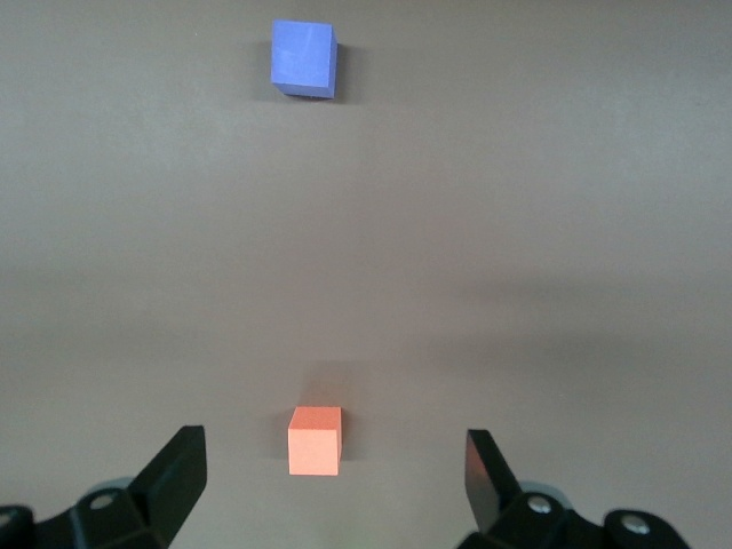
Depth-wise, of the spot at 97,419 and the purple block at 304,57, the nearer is the purple block at 304,57.
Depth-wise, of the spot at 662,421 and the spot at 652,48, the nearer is the spot at 652,48.
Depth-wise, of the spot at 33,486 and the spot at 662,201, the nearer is the spot at 662,201.
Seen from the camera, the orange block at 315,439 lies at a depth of 0.541 m.
